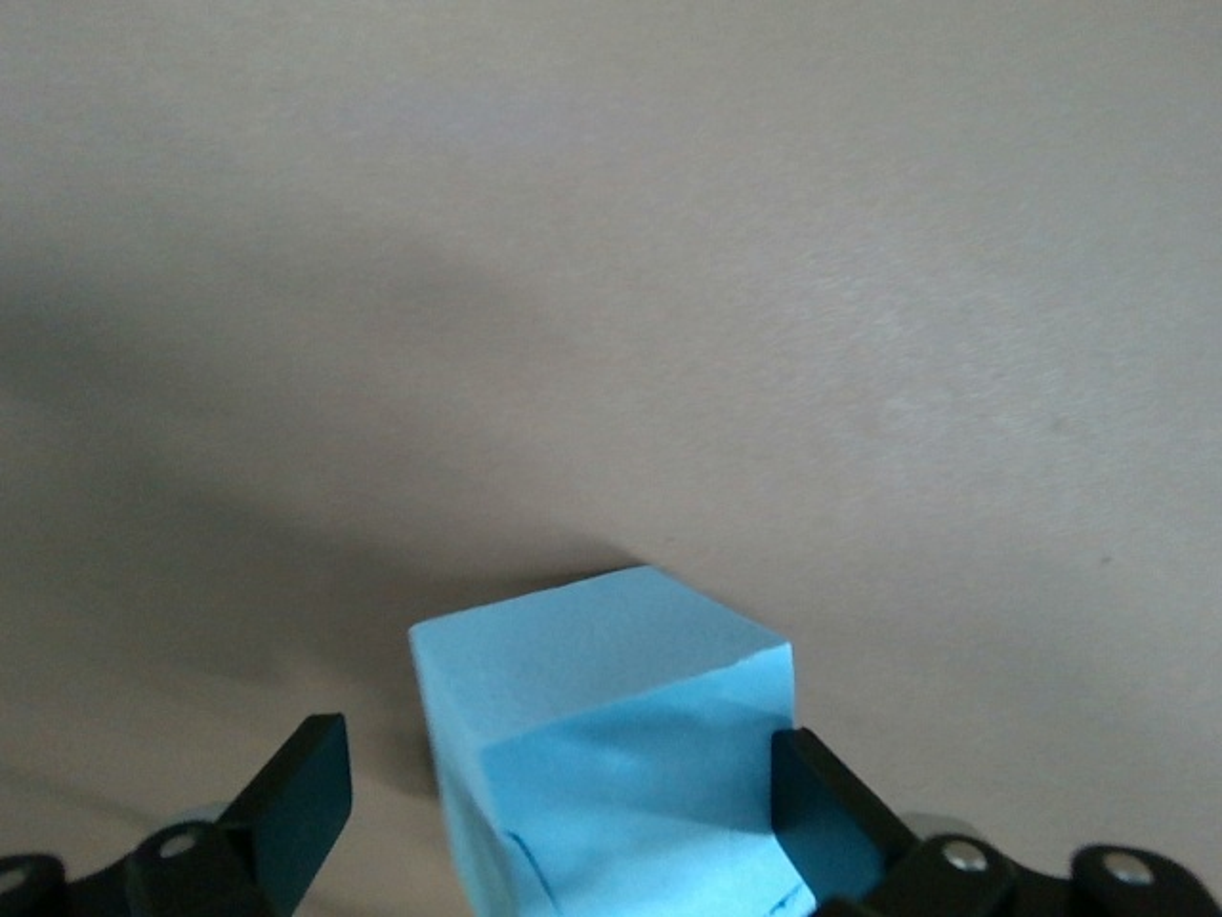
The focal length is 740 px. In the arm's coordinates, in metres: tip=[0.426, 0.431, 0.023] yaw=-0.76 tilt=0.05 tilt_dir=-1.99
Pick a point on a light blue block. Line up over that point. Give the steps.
Light blue block: pixel (604, 711)
Going straight down, the gripper lands at: (567, 730)
Offset right in the image ≈ 0.008 m
Offset up in the image ≈ 0.022 m
Image right, in the arm's axes = (cos(yaw), sin(yaw)) = (cos(-0.76), sin(-0.76)) = (0.725, -0.689)
Image up, in the arm's axes = (-sin(yaw), cos(yaw)) = (0.689, 0.725)
Move = offset right × image right + offset up × image up = 0.008 × (0.725, -0.689) + 0.022 × (0.689, 0.725) = (0.021, 0.010) m
Target = tip + move = (0.426, 0.431) + (0.021, 0.010) = (0.447, 0.441) m
Distance to move = √(0.021² + 0.010²) = 0.023 m
Lined up before moving (within 0.02 m)? 0.023 ≥ 0.02, so no
